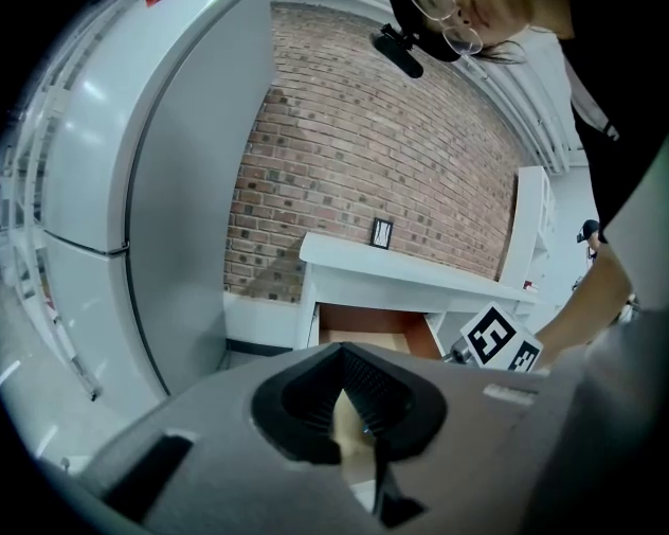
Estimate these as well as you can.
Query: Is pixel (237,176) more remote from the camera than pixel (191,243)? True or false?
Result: true
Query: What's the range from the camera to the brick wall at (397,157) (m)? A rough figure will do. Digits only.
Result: 0.73
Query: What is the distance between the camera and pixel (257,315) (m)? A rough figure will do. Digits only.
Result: 0.80
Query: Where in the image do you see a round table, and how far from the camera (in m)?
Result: no round table in this image
